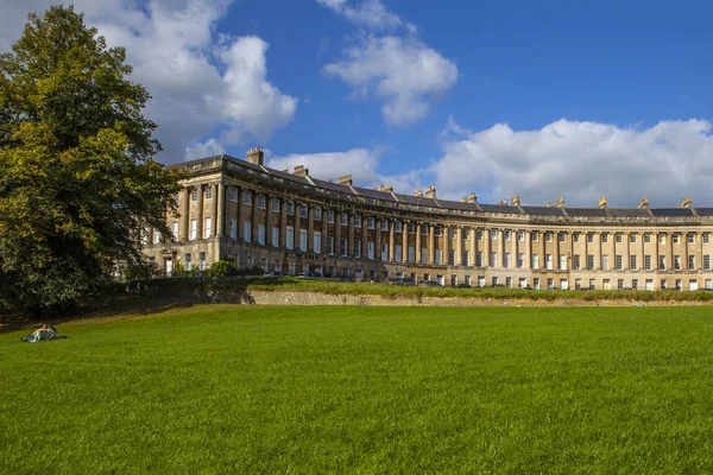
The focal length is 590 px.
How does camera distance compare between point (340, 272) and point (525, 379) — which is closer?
point (525, 379)

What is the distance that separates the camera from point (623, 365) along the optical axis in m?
11.8

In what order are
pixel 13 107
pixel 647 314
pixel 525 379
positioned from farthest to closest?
1. pixel 13 107
2. pixel 647 314
3. pixel 525 379

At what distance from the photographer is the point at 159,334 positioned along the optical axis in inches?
870

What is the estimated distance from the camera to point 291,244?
6581 cm

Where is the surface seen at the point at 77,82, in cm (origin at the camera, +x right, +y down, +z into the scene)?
(-1585, -882, 3359)

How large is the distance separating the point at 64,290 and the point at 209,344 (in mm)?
18690

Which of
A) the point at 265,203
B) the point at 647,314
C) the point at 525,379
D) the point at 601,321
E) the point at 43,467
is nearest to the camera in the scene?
the point at 43,467

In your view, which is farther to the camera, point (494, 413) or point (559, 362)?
point (559, 362)

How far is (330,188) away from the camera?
75312 mm

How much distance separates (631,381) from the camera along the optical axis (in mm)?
10398

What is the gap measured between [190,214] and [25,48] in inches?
1000

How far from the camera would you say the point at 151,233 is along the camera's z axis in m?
60.8

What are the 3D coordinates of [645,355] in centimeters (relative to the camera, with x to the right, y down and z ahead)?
(619, 253, 1262)

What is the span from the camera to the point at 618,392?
9766mm

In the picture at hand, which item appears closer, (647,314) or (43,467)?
(43,467)

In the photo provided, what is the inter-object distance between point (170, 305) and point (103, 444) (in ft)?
101

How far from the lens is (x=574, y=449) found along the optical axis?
304 inches

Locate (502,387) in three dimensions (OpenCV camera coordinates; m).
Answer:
(2.53, 2.62, 10.28)

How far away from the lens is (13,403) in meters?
10.5

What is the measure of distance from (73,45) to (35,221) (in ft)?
37.6

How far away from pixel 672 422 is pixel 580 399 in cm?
140

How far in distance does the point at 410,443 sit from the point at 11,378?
947 centimetres
